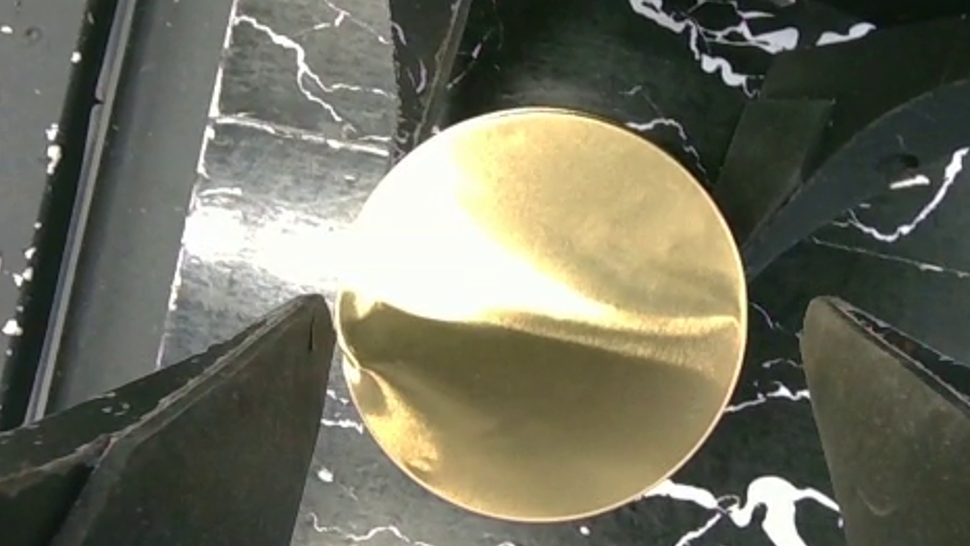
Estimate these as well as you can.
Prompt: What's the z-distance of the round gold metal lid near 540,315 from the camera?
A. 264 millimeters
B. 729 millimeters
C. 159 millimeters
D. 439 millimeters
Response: C.

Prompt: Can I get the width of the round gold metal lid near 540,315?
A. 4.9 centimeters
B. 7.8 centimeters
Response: B.

